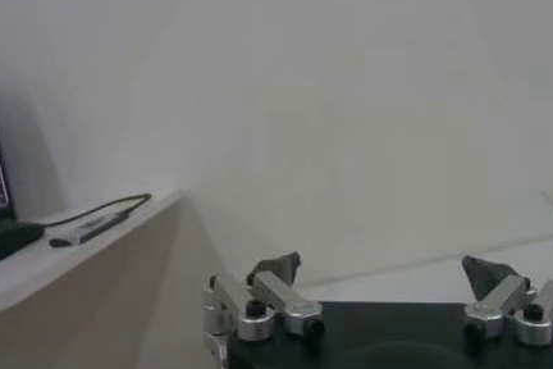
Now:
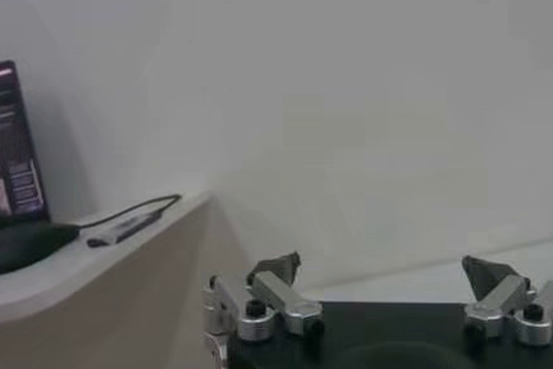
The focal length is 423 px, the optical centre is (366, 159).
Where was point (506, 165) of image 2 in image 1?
[478, 170]
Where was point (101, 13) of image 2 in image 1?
[73, 8]
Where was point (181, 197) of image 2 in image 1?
[151, 197]
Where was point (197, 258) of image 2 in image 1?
[169, 258]
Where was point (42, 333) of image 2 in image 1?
[6, 334]
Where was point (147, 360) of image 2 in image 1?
[116, 361]
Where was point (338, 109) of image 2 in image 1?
[313, 111]
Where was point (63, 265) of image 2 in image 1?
[24, 266]
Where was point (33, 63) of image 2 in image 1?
[1, 57]
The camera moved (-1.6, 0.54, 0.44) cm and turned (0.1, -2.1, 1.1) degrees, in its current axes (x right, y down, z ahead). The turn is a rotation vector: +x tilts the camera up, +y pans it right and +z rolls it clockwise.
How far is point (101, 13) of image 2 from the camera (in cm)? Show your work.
Match in image 1: (73, 8)
Lens distortion: small
Without the rotation = (73, 8) rotated by (-0.1, 2.1, -1.1) degrees = (93, 18)
Shift in x = 93 - 101 = -8 px, too small to triangulate
Depth ≈ 64.5 cm
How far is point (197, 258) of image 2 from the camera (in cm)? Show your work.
Match in image 1: (169, 258)
Lens distortion: small
Without the rotation = (169, 258) rotated by (-0.1, 2.1, -1.1) degrees = (189, 261)
Shift in x = 189 - 197 = -8 px, too small to triangulate
Depth ≈ 71.2 cm
